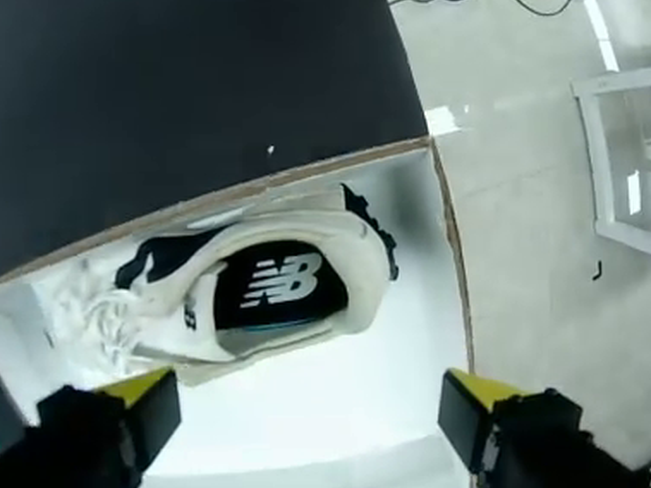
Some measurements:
How far would I have to move to get from the point at 38,396 to the black table mat seen at 143,33 in a straight line (millimeters)? A rough figure will do. Answer: 348 millimeters
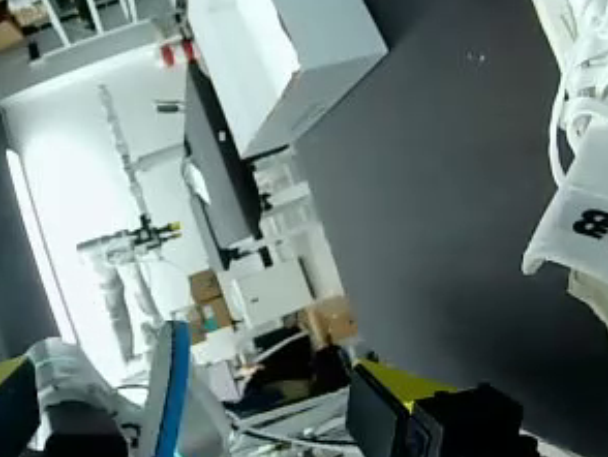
How far would I have to move to get from the white box seen at 286,5 to the point at 156,170 in a straight line (millimeters)? A rough figure will do. Answer: 4121 millimeters
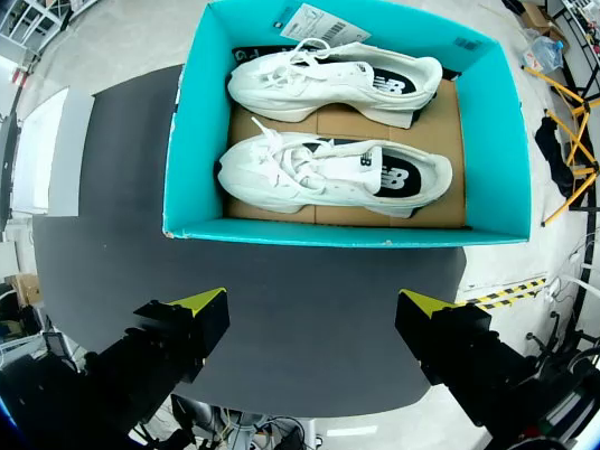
How far would I have to move to get from the point at 438,208 to the paper tag seen at 318,22 in a straight line (millimeters)? A rough figure will do. Answer: 330 millimeters
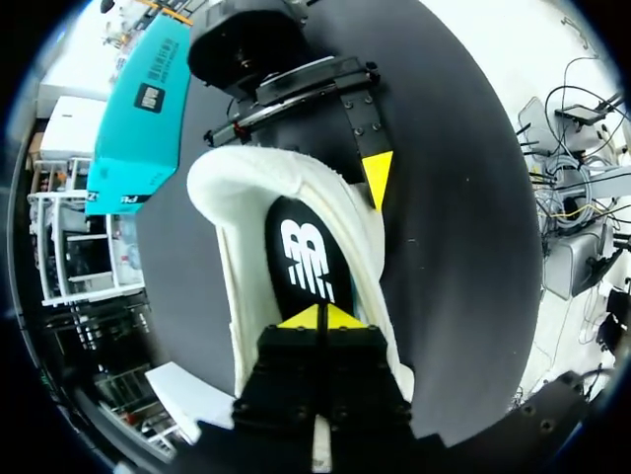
How far would I have to move to get from the point at 365,281 to the insole seen at 307,261 in a straight line (millimeters)? A rough figure will do. Answer: 47 millimeters
